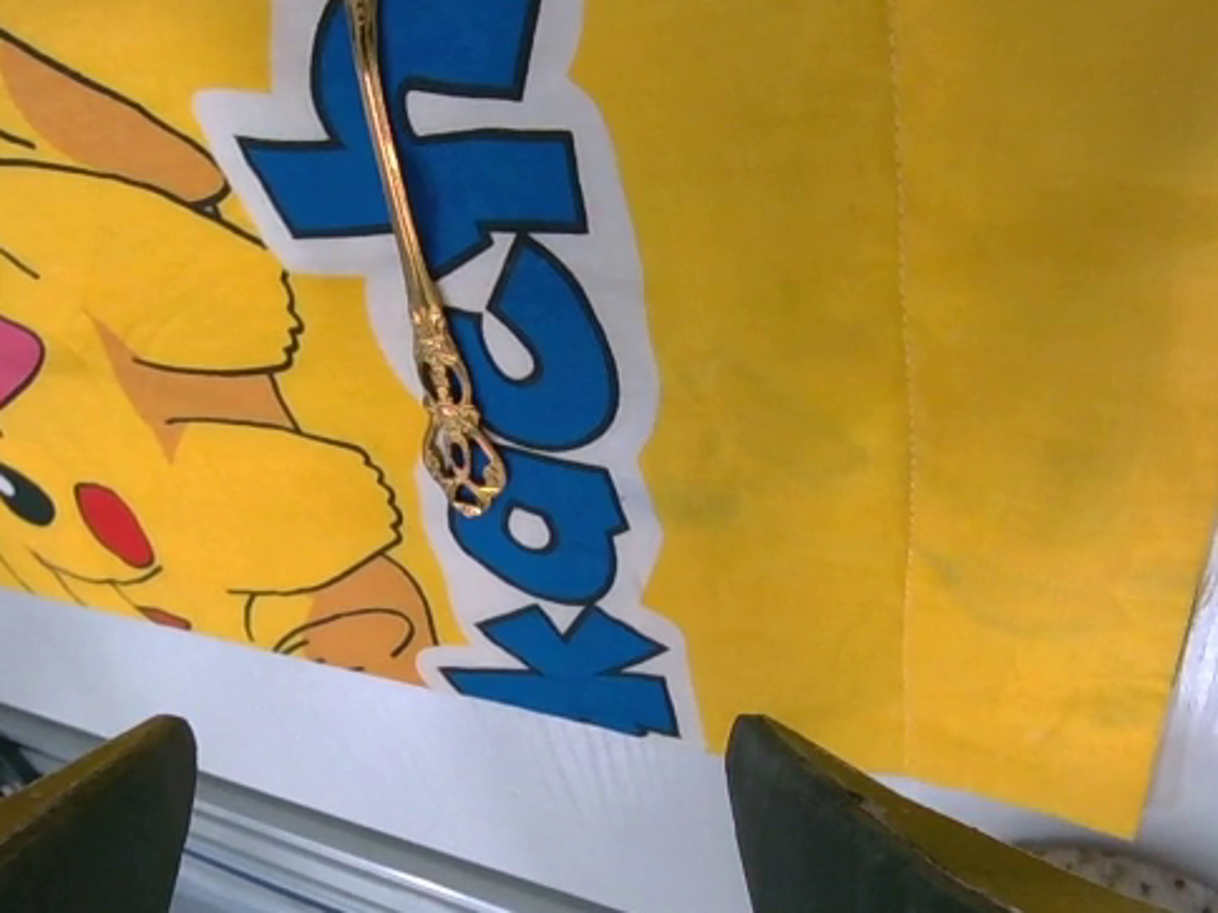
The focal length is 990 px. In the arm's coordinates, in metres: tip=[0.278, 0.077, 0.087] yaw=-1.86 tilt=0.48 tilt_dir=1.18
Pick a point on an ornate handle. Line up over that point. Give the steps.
Ornate handle: at (413, 262)
Spot straight below the gripper: (634, 458)
Offset right in the image: about -0.047 m
Offset up in the image: about 0.031 m
Image right, in the arm's axes = (cos(yaw), sin(yaw)) = (cos(-1.86), sin(-1.86)) = (-0.285, -0.958)
Image up, in the arm's axes = (-sin(yaw), cos(yaw)) = (0.958, -0.285)
Move = offset right * image right + offset up * image up = -0.047 * (-0.285, -0.958) + 0.031 * (0.958, -0.285) = (0.043, 0.036) m
New position = tip + move = (0.278, 0.077) + (0.043, 0.036) = (0.321, 0.113) m
Length of the move = sqrt(0.043^2 + 0.036^2) = 0.056 m
Lined up already (within 0.02 m)? 0.056 >= 0.02, so no
